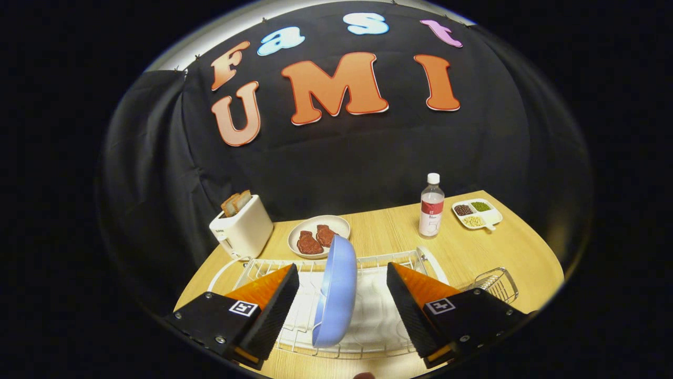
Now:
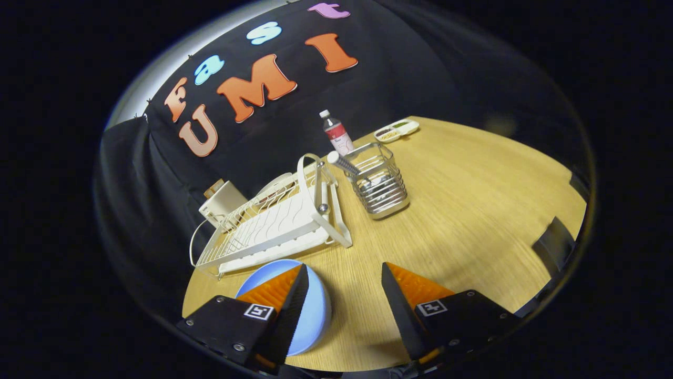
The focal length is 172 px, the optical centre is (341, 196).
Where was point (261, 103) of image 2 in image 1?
[334, 111]
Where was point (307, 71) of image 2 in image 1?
[404, 95]
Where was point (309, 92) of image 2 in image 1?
[397, 122]
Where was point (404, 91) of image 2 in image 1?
[485, 159]
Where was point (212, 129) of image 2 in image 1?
[255, 118]
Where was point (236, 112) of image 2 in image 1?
[297, 109]
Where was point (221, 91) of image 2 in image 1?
[287, 74]
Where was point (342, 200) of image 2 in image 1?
hidden
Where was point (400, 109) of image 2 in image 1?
[473, 178]
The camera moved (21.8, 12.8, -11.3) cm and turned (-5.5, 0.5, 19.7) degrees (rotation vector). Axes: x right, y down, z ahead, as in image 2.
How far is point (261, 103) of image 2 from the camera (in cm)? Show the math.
In image 1: (334, 111)
Lens distortion: too large to triangulate
Depth ≈ 61.9 cm
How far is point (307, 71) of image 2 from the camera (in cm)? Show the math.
In image 1: (404, 95)
Lens distortion: too large to triangulate
Depth ≈ 55.2 cm
